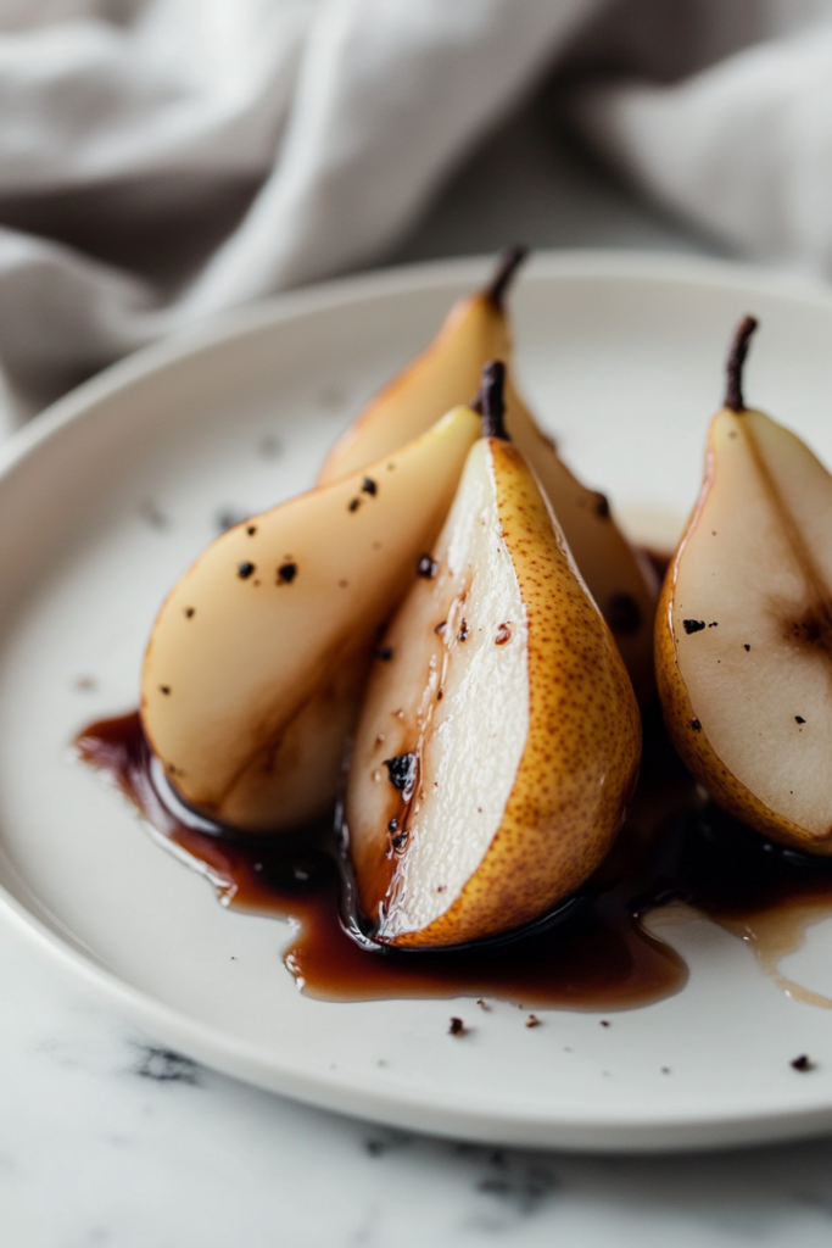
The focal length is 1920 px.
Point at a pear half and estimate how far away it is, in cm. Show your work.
Location: (490, 724)
Opposite edges: (456, 943), (496, 374)
Size in pixels = √((496 - 456)² + (943 - 374)²) = 570 px
Actual size ≈ 9.5 cm
Depth = focal length × actual size / size in pixels = 1920 × 9.5 / 570 = 32.0 cm
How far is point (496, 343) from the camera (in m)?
0.397
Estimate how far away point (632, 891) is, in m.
0.338
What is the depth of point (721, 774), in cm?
33.2
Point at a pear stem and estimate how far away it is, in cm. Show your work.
Location: (738, 363)
Opposite edges: (731, 411), (746, 316)
Size in pixels = √((746 - 731)² + (411 - 316)²) = 96 px
Actual size ≈ 1.8 cm
Depth = focal length × actual size / size in pixels = 1920 × 1.8 / 96 = 36.0 cm
